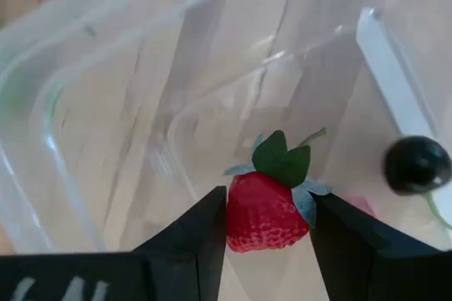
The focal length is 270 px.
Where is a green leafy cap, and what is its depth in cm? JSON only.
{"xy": [279, 159], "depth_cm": 10.2}
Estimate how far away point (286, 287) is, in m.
0.142
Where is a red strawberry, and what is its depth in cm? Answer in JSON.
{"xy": [261, 212], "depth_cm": 9.4}
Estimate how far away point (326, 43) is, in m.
0.132
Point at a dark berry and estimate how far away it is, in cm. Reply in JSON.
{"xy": [417, 164], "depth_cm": 11.9}
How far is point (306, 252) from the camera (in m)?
0.139
